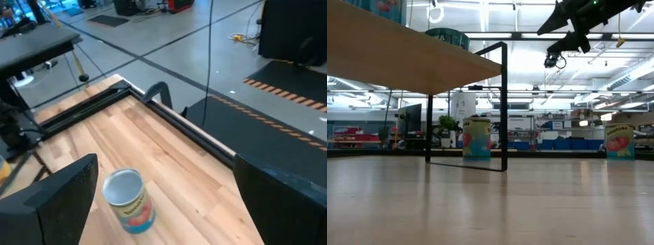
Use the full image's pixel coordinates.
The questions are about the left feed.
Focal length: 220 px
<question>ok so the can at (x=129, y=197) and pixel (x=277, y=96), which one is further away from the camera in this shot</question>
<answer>pixel (x=277, y=96)</answer>
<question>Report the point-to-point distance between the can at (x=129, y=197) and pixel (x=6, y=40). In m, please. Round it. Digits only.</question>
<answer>1.2</answer>
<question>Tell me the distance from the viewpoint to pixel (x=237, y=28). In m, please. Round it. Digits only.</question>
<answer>3.2</answer>
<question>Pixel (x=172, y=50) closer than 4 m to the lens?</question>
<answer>Yep</answer>
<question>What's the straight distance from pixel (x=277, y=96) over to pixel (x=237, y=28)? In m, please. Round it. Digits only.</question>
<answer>1.7</answer>
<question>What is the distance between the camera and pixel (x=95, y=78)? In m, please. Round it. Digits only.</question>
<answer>2.8</answer>
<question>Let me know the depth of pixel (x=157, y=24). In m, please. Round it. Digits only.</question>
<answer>4.0</answer>
